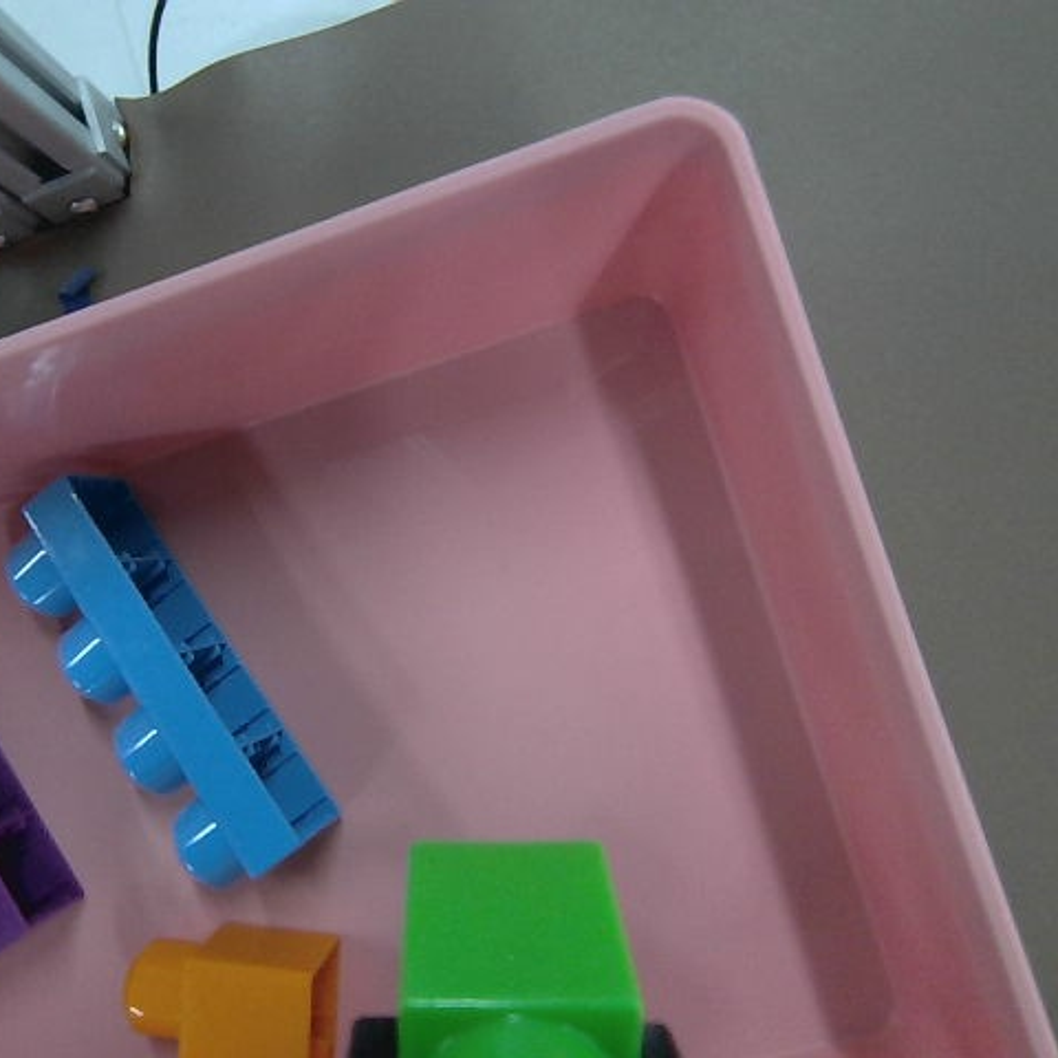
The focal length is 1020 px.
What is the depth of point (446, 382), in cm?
31.5
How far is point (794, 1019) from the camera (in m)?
0.29
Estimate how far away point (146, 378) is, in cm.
26.4
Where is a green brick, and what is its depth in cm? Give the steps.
Location: (516, 968)
Opposite edges: (404, 949), (627, 949)
Size in the image = 627 − 404 = 223 px
Physical size ≈ 3.1 cm
Depth = focal length × physical size / size in the image = 1020 × 3.1 / 223 = 14.2 cm
